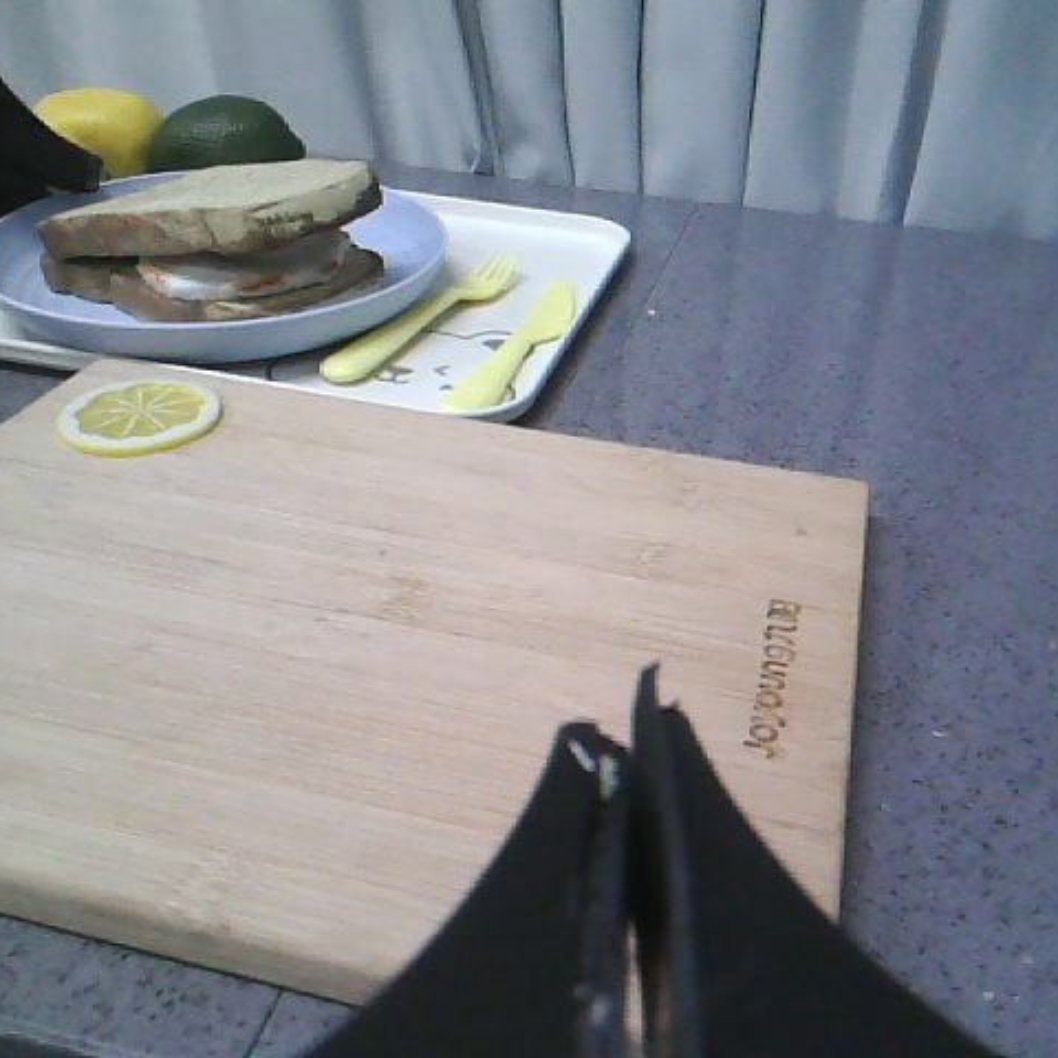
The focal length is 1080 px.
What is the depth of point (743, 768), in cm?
29.2
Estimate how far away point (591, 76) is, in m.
0.729
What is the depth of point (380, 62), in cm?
77.0
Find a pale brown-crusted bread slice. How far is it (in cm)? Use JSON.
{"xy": [267, 203], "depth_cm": 48.4}
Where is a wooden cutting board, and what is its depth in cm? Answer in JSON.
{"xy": [247, 682], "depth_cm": 31.1}
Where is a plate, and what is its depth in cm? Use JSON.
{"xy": [400, 230], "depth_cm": 62.4}
